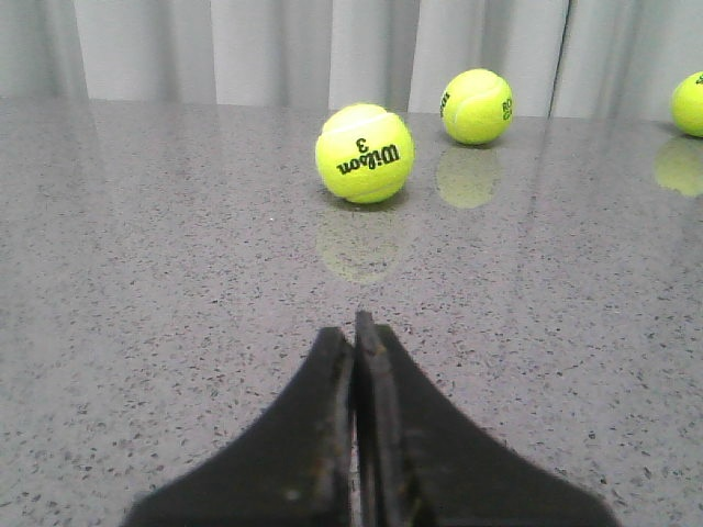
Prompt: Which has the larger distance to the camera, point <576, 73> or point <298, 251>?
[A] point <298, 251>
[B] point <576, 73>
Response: [B]

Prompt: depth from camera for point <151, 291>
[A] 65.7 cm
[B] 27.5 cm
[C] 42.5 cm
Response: [B]

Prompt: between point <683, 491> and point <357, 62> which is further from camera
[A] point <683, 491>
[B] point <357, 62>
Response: [B]

